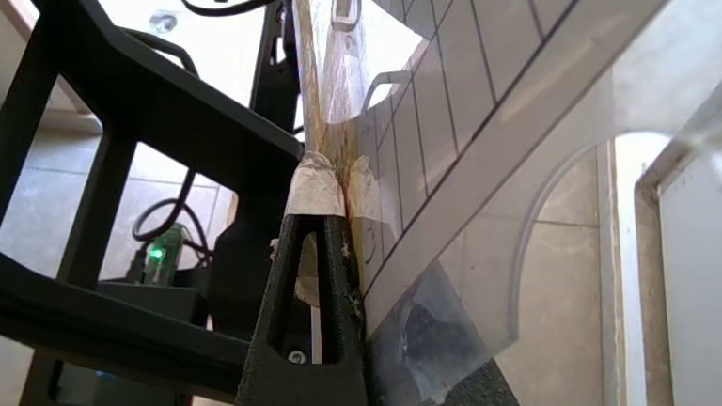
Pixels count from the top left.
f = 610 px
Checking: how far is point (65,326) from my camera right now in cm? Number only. 15.2
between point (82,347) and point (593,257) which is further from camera point (593,257)
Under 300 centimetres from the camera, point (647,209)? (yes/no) Yes.
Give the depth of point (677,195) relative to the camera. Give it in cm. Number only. 115.3
